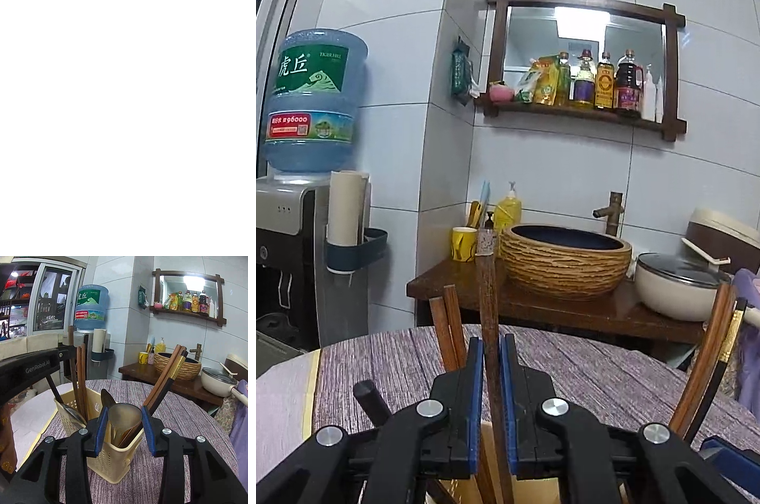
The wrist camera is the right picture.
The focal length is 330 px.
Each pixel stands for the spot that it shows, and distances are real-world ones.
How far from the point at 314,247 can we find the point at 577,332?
0.658 m

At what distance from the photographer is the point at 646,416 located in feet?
1.295

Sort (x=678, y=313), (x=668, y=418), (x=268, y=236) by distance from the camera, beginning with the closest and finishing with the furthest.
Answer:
1. (x=668, y=418)
2. (x=268, y=236)
3. (x=678, y=313)

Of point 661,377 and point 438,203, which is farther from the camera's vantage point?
point 438,203

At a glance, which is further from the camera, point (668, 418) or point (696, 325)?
point (696, 325)

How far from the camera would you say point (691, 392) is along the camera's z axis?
0.161m

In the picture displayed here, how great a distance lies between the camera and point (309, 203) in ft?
2.017

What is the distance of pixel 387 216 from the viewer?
34.06 inches

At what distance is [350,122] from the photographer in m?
0.735

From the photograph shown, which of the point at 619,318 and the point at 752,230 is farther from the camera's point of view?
the point at 752,230

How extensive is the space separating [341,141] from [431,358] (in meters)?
0.591

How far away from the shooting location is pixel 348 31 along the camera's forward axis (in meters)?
0.767

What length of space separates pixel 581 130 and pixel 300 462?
119.8cm

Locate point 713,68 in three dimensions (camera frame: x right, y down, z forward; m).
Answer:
(0.812, -0.719, 0.940)

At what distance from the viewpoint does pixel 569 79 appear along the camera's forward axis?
100.2cm

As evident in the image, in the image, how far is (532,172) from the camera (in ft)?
3.808

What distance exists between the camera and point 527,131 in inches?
44.72

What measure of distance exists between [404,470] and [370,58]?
102.2 cm

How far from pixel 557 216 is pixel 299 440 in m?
1.055

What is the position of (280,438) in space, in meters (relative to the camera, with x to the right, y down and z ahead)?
(-0.253, 0.208, 0.254)

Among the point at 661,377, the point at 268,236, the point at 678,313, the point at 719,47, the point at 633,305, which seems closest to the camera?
the point at 661,377

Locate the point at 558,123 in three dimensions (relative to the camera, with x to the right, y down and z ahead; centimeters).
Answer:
(18.6, -46.5, 110.9)

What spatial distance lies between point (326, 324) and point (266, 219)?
12.19 inches
